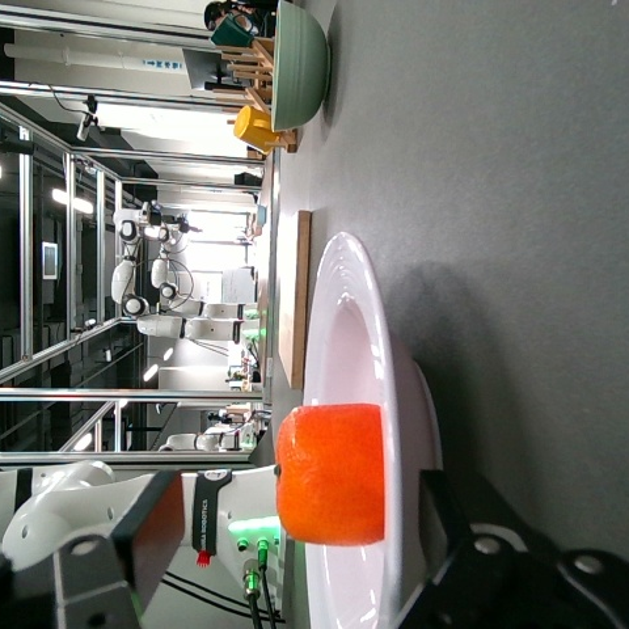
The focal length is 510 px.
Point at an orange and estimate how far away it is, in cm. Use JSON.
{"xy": [330, 472], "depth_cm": 21.0}
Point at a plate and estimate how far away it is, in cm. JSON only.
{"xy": [361, 586], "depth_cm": 24.4}
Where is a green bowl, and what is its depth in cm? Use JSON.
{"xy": [302, 51], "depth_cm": 50.6}
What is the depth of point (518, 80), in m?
0.15
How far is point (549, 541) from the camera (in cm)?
12.7
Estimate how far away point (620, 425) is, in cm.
10.5
